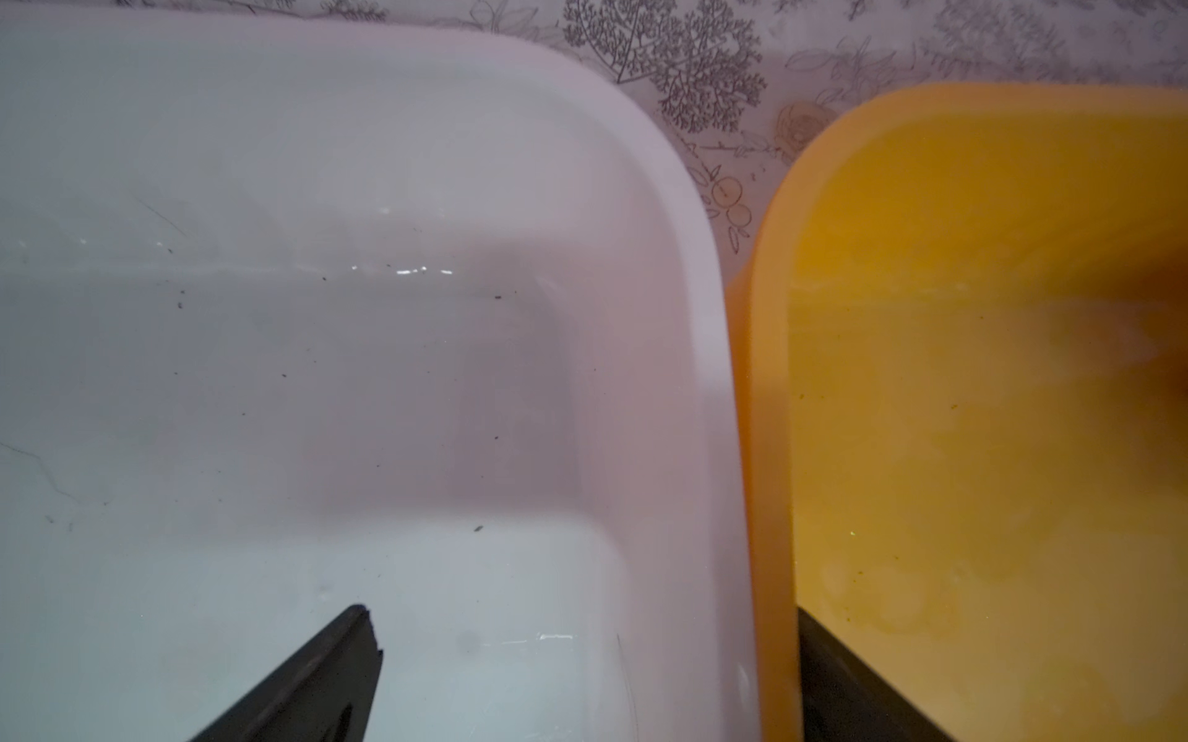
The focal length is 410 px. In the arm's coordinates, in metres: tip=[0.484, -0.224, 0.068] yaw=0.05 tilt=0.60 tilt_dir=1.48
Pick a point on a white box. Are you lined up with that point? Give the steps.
White box: pixel (675, 258)
Going straight down, the gripper lands at: (565, 559)
Gap right in the picture ≈ 0.019 m
Gap up in the picture ≈ 0.073 m
Picture right, in the arm's axes = (cos(yaw), sin(yaw)) = (cos(0.05), sin(0.05)) = (0.999, 0.050)
Picture up, in the arm's axes = (-sin(yaw), cos(yaw)) = (-0.050, 0.999)
Move = gap right × picture right + gap up × picture up = 0.019 × (0.999, 0.050) + 0.073 × (-0.050, 0.999) = (0.015, 0.074) m
Goal = tip + move = (0.484, -0.224) + (0.015, 0.074) = (0.499, -0.150) m
Length of the move = √(0.015² + 0.074²) = 0.076 m
Lined up (within 0.02 m)? 0.076 ≥ 0.02, so no
